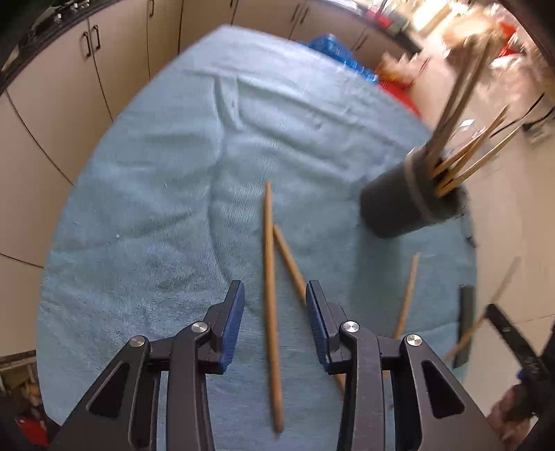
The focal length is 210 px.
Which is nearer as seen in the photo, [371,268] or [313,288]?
[313,288]

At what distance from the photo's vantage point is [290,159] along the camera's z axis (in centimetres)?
22.2

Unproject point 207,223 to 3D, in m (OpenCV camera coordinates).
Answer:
(-0.058, -0.006, 0.176)

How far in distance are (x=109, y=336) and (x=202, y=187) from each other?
0.518 ft

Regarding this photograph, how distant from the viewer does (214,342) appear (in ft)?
0.23

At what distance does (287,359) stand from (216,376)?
0.06m

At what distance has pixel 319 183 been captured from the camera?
0.23 meters

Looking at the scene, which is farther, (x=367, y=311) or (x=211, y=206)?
(x=367, y=311)

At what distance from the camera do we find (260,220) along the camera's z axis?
191 millimetres

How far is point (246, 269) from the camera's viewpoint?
0.17 meters

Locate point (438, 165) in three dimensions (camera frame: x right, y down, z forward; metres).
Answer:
(0.143, -0.058, 0.142)

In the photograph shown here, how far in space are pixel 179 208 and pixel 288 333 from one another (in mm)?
144

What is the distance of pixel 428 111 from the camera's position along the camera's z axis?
0.68 m

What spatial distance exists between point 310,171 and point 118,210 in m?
0.20

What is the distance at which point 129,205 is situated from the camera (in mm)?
155

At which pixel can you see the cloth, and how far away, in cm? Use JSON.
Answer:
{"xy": [156, 208], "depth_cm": 16.3}

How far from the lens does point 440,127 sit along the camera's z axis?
0.11m

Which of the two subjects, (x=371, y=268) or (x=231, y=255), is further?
(x=371, y=268)
